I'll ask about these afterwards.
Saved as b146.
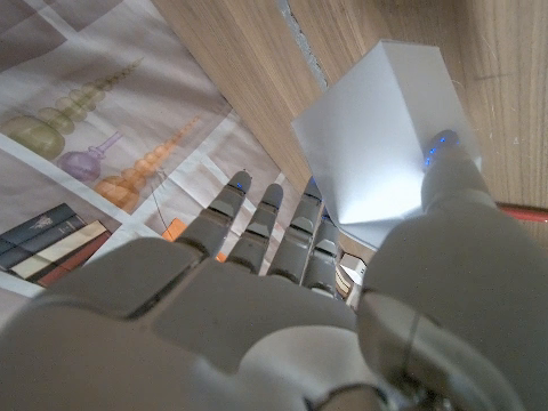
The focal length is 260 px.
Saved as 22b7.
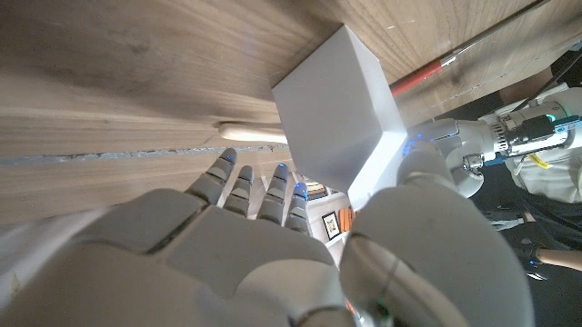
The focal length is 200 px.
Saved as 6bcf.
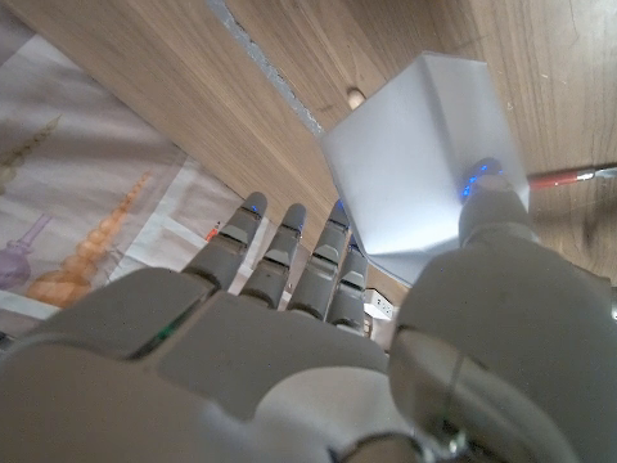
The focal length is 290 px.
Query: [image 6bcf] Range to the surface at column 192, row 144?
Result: Looks like 49.0 centimeters.
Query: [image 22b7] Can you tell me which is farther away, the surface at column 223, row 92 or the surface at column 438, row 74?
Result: Farther: the surface at column 438, row 74
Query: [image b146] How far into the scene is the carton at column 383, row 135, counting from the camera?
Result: It's 11.9 centimeters away.
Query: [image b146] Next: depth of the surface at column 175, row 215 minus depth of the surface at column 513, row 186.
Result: I'd say 23.3 centimeters.
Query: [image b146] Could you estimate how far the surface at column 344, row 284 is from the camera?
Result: Estimated at 85.3 centimeters.
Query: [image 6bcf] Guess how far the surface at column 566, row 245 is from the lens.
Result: Looks like 39.1 centimeters.
